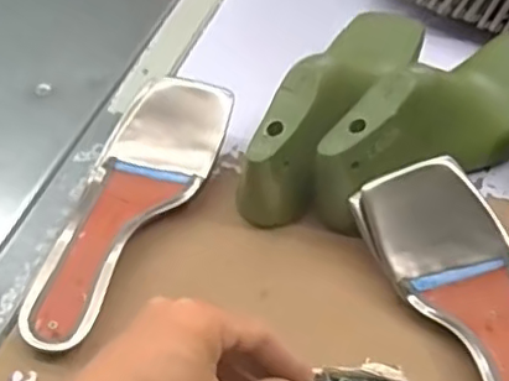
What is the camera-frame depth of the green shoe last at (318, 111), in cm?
54.3
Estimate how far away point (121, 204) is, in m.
0.472
